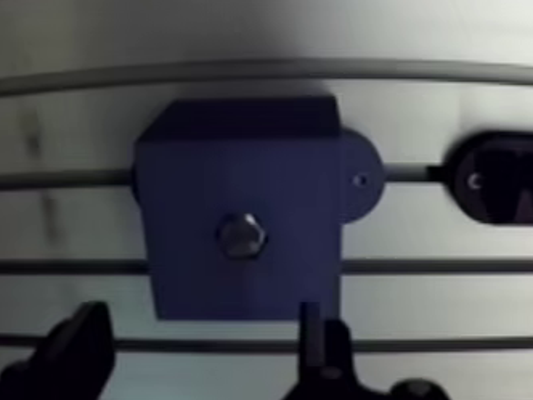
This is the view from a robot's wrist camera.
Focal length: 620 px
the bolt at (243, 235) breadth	0.018m
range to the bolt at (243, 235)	0.225m
